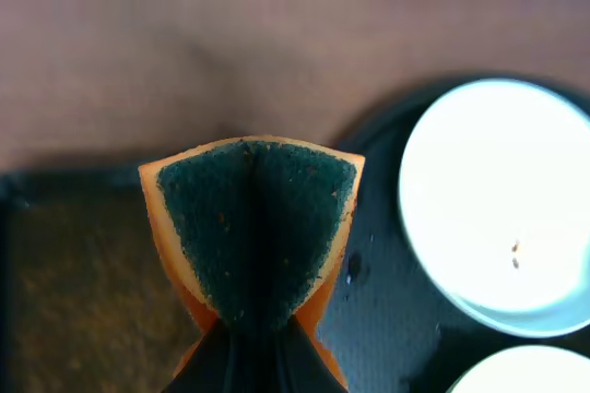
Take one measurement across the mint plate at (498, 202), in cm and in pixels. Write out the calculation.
True size ≈ 18.7 cm
Edges: (499, 80), (499, 330)
Size in the image = 330 - 80 = 250 px
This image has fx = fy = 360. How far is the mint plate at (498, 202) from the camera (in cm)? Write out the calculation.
Depth = focal length × true size / size in the image = 360 × 18.7 / 250 = 26.9 cm
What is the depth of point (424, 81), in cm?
29.6
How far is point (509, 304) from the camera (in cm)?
25.3
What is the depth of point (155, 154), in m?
0.255
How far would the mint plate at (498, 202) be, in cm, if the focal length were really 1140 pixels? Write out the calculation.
Depth = focal length × true size / size in the image = 1140 × 18.7 / 250 = 85.3 cm
